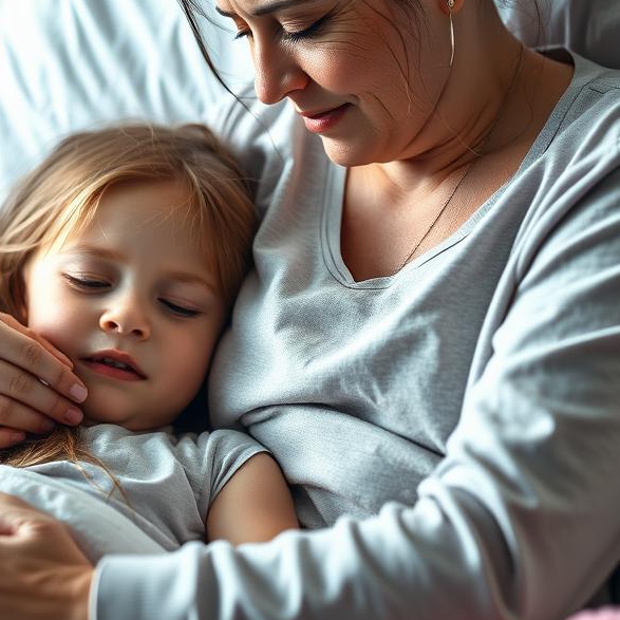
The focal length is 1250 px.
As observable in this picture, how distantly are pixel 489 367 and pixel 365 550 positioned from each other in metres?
0.17

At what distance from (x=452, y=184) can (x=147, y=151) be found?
0.30 meters

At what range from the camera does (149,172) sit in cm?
118

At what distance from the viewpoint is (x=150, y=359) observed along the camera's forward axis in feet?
3.67

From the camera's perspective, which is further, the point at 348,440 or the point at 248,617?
the point at 348,440

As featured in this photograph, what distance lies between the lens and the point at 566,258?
932 millimetres

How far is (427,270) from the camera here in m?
1.04

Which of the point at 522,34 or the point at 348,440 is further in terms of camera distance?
the point at 522,34

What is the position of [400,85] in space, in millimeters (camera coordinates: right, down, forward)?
(77, -191, 1057)

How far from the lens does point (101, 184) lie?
1155mm

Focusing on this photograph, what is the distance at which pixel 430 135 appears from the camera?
44.2 inches

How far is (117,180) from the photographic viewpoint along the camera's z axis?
3.84 feet

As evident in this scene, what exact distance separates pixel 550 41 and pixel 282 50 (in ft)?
1.08

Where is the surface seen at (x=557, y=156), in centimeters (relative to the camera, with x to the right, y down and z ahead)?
(20, -12, 101)

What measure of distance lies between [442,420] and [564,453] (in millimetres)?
170

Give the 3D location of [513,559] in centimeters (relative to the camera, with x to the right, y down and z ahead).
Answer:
(14, 17, 84)

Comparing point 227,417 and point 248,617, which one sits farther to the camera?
point 227,417

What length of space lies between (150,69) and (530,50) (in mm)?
508

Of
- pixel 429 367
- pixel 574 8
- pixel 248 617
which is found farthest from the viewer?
pixel 574 8

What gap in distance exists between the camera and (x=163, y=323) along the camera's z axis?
3.73ft

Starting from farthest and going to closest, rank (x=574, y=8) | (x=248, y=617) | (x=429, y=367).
(x=574, y=8) > (x=429, y=367) > (x=248, y=617)

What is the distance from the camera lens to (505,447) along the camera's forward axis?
861mm

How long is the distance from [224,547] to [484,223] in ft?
1.12
